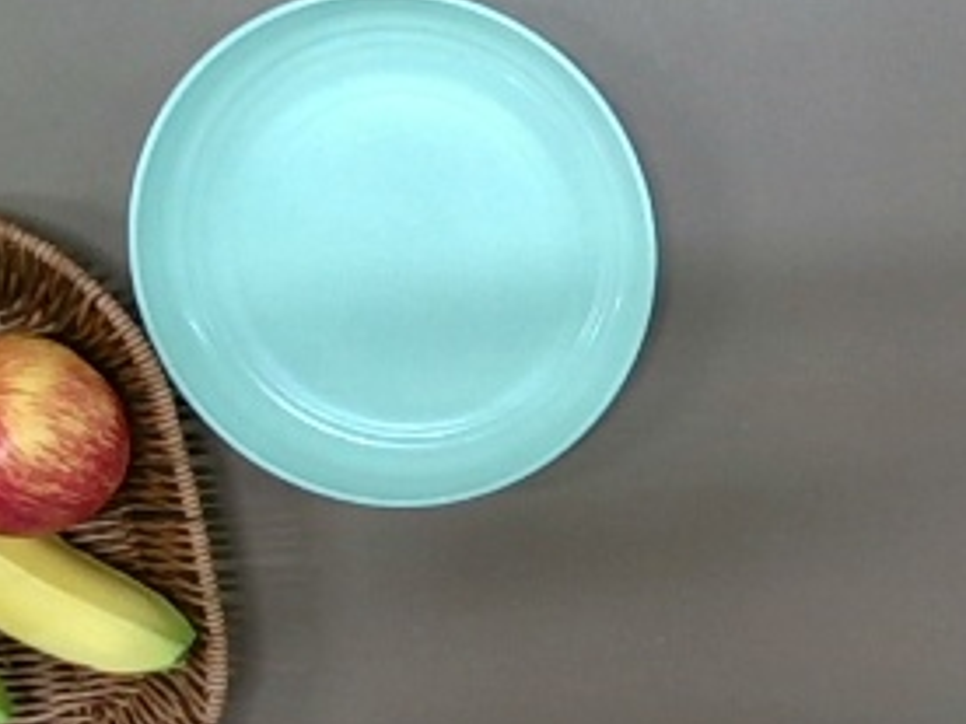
[request] Which object is smaller, the apple or the mint-green plate at pixel (x=393, y=215), in terms of real physical size?
[reply] The apple
[request] i want the mint-green plate at pixel (x=393, y=215) where the apple at pixel (x=12, y=431) is. how far left/right, up/down and forward/back in camera terms?
[reply] Left 0.130 metres / down 0.083 metres / back 0.042 metres
